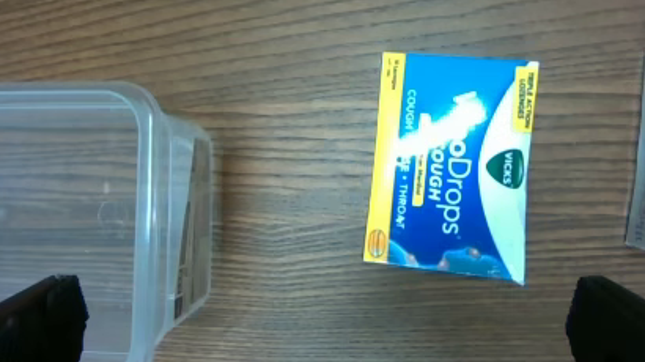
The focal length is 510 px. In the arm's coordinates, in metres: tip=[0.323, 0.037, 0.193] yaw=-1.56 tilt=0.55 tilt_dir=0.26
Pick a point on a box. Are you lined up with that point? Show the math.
Box: at (455, 118)
Spot straight below the gripper: (371, 218)
Error right in the image: about 0.043 m
Error up in the image: about 0.053 m
Image right, in the arm's axes = (cos(yaw), sin(yaw)) = (cos(-1.56), sin(-1.56)) = (0.011, -1.000)
Image up, in the arm's axes = (-sin(yaw), cos(yaw)) = (1.000, 0.011)
Move = error right * image right + error up * image up = 0.043 * (0.011, -1.000) + 0.053 * (1.000, 0.011) = (0.053, -0.042) m
Goal = tip + move = (0.323, 0.037) + (0.053, -0.042) = (0.376, -0.005) m
Distance to move = sqrt(0.053^2 + (-0.042)^2) = 0.068 m
Lined up (within 0.02 m)? 0.068 >= 0.02, so no
